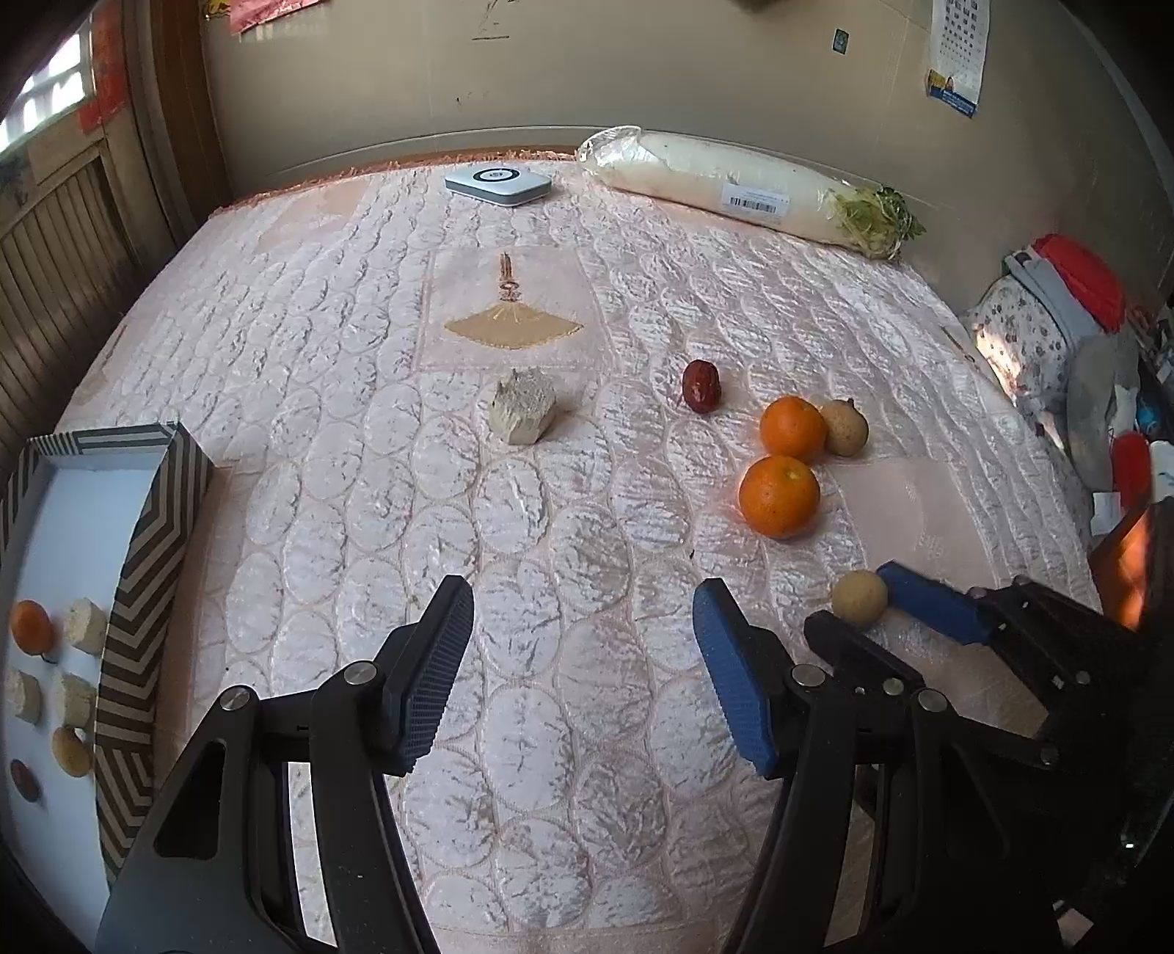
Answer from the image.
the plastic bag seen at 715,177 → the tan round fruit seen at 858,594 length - 34.5 centimeters
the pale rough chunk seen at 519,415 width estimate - 2.8 centimeters
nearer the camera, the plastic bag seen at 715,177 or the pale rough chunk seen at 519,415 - the pale rough chunk
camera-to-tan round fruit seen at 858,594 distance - 14.7 centimeters
